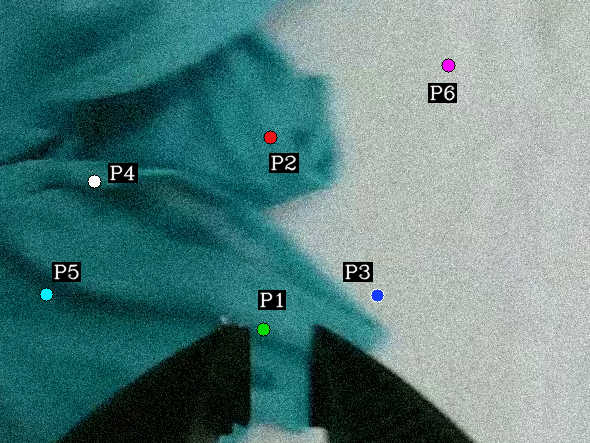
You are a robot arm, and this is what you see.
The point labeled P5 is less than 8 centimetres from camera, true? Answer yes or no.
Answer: No
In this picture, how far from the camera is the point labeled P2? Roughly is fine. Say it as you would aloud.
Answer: Twenty centimetres
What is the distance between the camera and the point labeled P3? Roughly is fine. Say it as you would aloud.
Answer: Twenty centimetres
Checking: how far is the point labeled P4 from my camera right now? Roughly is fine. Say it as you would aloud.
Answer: Twenty centimetres
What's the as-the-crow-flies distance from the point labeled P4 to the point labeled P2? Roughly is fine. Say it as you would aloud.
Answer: Six centimetres
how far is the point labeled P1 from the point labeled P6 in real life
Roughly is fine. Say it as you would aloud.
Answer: Nine centimetres
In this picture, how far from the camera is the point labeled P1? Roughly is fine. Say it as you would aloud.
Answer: Nineteen centimetres
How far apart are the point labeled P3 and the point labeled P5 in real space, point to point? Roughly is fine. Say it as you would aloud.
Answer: Ten centimetres
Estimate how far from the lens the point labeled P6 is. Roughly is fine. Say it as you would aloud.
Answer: Twenty centimetres
